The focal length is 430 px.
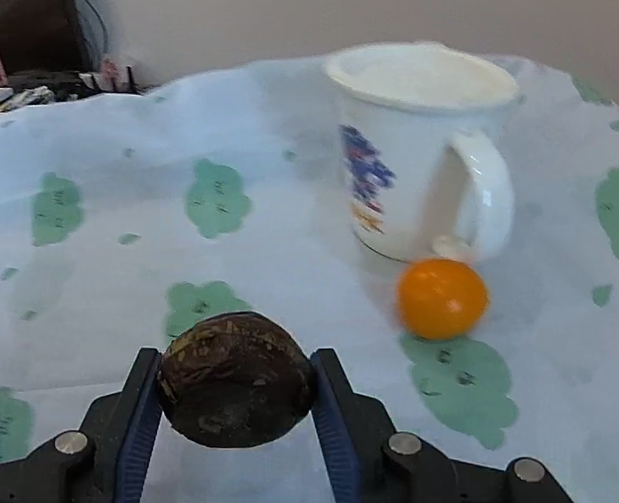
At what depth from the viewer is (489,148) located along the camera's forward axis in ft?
0.557

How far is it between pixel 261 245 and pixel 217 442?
0.155 metres

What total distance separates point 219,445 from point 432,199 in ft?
0.478

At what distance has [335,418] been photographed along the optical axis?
88 millimetres

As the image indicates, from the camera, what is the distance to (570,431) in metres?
0.149

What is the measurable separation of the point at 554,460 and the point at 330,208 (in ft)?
0.639

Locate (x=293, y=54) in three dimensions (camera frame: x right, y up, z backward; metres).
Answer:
(-0.031, 0.601, -1.230)

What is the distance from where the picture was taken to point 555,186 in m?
0.245

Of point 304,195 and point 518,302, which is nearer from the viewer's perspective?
point 518,302

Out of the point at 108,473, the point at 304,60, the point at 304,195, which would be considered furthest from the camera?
the point at 304,60

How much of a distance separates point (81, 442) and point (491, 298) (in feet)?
0.646

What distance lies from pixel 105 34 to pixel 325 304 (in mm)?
1756

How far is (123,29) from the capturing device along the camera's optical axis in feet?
4.644

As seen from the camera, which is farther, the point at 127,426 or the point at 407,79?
the point at 407,79

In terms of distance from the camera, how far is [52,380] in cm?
17.4

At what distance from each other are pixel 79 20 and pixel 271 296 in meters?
1.703

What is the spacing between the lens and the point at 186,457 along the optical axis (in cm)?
15.0

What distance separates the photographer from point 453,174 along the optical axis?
0.186 meters

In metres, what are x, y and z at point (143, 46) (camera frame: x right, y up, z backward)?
(-0.611, 0.793, -1.436)

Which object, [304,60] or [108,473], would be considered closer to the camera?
[108,473]

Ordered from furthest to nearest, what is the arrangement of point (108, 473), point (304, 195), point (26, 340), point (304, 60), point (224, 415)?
point (304, 60) > point (304, 195) > point (26, 340) > point (224, 415) > point (108, 473)

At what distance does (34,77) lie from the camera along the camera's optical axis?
1627mm

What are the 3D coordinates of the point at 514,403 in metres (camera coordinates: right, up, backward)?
(0.091, -0.064, -0.165)
